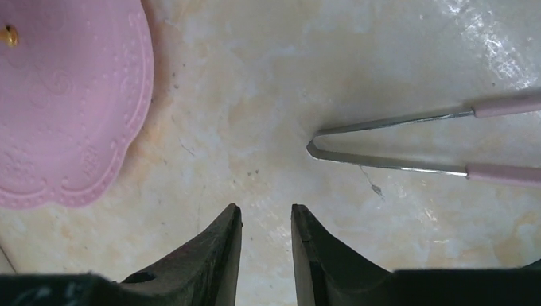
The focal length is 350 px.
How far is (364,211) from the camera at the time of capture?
0.208 metres

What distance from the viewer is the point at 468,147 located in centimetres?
18.0

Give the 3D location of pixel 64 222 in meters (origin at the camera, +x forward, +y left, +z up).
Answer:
(0.295, 0.177, -0.060)

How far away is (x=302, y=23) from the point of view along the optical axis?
0.190 meters

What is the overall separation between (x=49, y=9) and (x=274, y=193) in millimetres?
195

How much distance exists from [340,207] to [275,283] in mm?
79

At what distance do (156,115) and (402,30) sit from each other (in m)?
0.162

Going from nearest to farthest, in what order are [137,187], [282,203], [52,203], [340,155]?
1. [340,155]
2. [282,203]
3. [137,187]
4. [52,203]

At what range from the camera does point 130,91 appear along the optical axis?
0.225 m

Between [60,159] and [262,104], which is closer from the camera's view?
[262,104]

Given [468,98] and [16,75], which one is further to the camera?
[16,75]

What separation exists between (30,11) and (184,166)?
0.150 metres

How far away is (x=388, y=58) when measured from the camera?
0.181 meters

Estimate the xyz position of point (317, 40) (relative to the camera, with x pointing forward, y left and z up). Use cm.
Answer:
(19.0, -2.6, 6.2)

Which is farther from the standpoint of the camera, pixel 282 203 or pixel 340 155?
pixel 282 203

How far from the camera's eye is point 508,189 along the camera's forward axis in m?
0.179

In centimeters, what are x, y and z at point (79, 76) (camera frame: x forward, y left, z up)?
(24.1, 13.3, 5.3)

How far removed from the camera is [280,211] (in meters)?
0.226

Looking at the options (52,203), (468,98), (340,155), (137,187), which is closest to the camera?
(468,98)

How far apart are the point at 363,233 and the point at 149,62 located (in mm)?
166

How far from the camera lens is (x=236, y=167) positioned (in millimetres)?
228

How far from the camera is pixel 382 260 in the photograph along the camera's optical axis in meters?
0.213

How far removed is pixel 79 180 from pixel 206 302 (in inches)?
8.87
